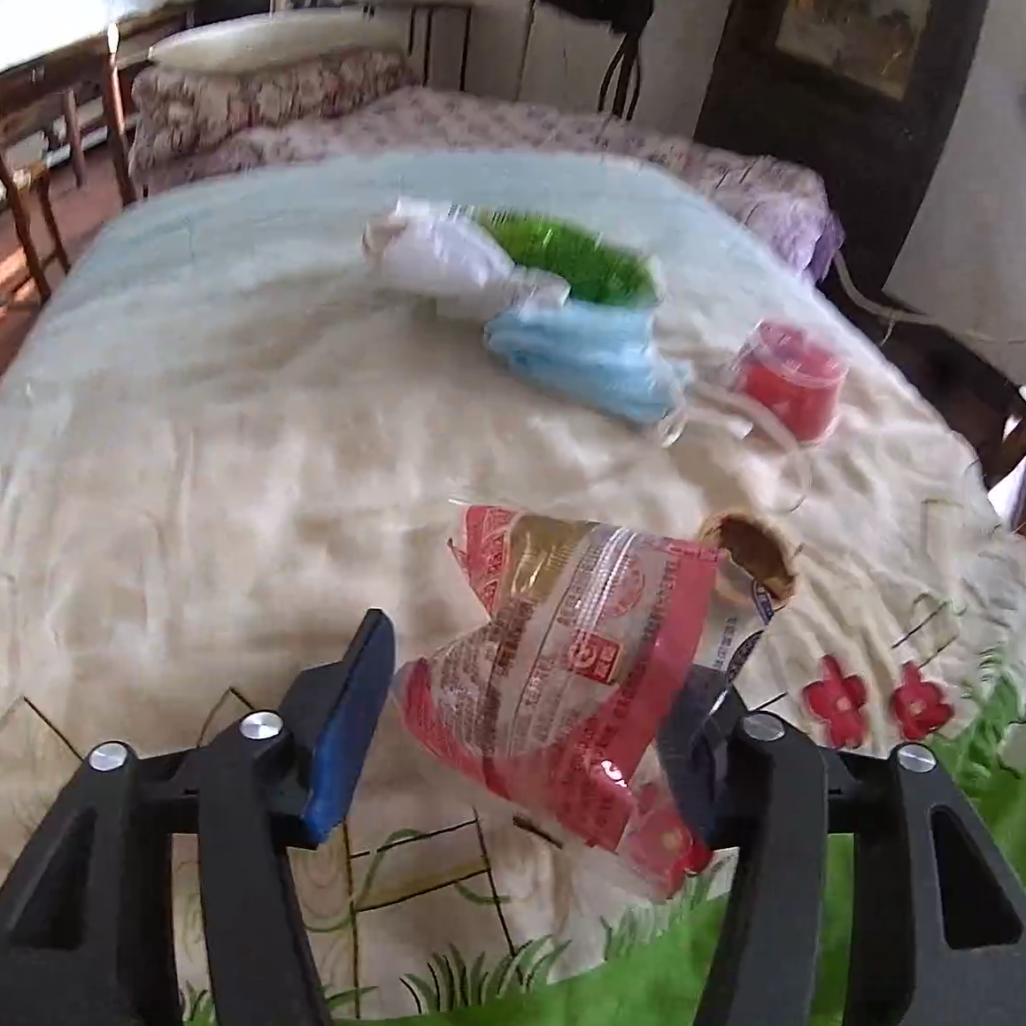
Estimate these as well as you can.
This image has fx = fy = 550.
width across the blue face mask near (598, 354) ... 3.5 cm
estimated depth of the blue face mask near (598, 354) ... 18.5 cm
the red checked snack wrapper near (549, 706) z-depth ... 8.7 cm
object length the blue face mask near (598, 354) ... 7.1 cm
